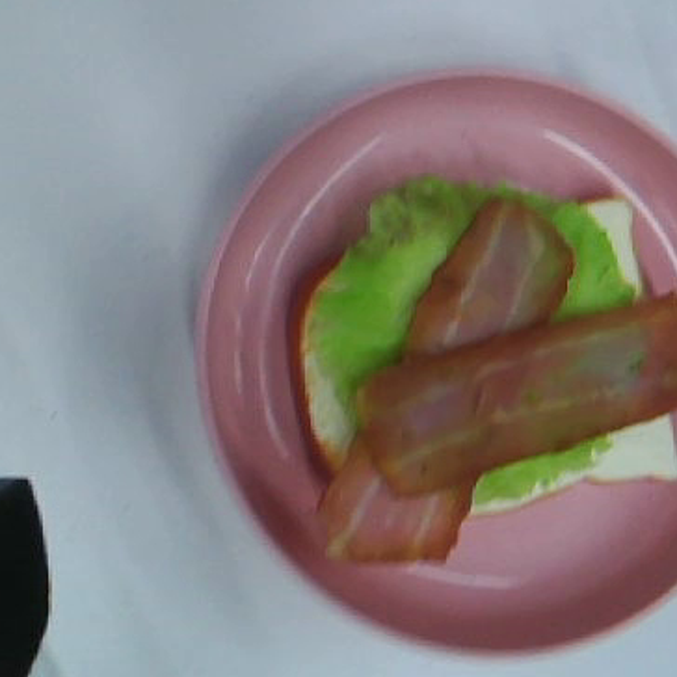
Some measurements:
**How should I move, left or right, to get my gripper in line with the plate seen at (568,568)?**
right

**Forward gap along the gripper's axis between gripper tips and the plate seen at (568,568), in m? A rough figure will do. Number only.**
0.18

